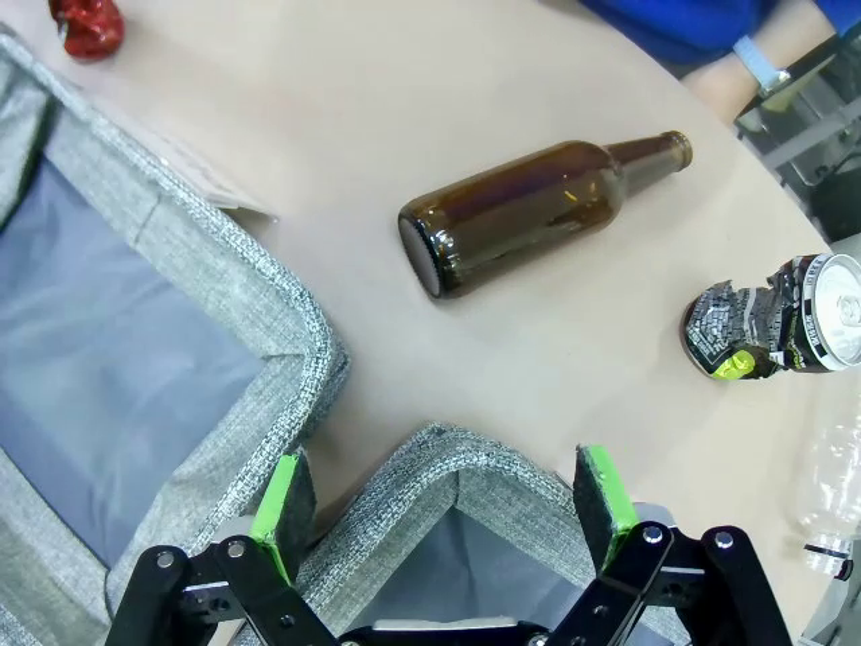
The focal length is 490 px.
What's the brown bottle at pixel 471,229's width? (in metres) Approx. 0.048 m.
